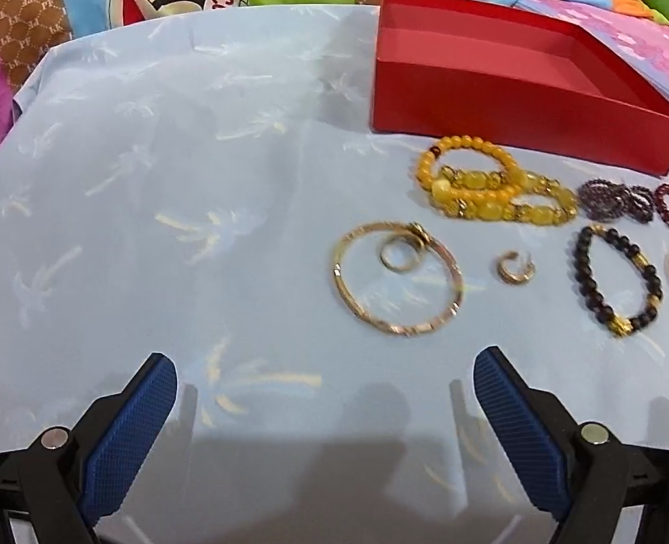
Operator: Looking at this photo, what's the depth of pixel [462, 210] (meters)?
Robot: 0.193m or so.
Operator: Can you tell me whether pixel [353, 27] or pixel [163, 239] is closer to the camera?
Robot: It looks like pixel [163, 239] is nearer.
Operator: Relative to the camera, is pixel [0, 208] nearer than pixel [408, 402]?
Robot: no
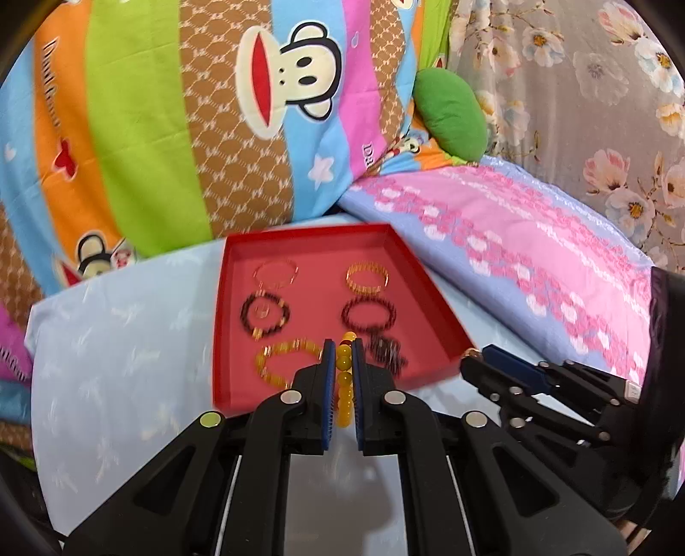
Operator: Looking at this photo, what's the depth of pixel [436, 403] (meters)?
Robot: 0.231m or so.
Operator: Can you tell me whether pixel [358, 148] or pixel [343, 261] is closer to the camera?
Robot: It looks like pixel [343, 261] is nearer.
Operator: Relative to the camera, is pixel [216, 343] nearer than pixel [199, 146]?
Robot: yes
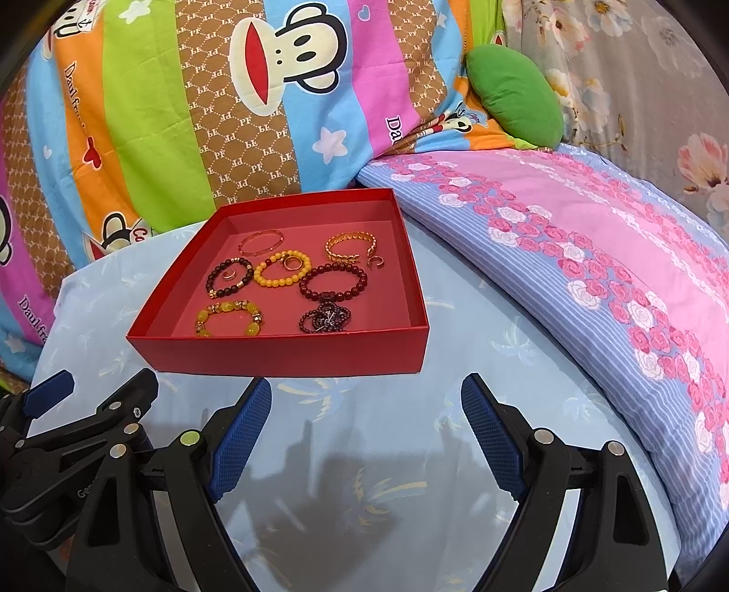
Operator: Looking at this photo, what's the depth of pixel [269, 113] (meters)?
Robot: 0.329m or so.
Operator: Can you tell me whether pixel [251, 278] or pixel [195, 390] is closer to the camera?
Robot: It looks like pixel [195, 390] is nearer.
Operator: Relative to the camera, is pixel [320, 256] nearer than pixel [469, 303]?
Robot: no
